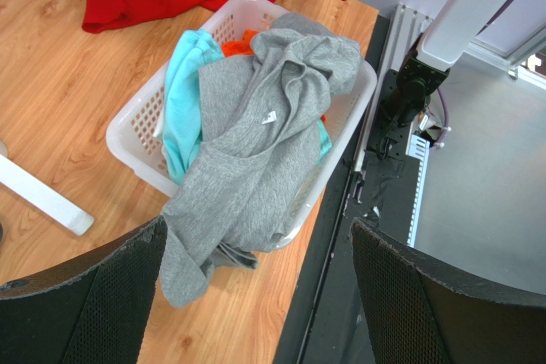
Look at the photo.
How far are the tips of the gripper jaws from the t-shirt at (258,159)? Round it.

~21 cm.

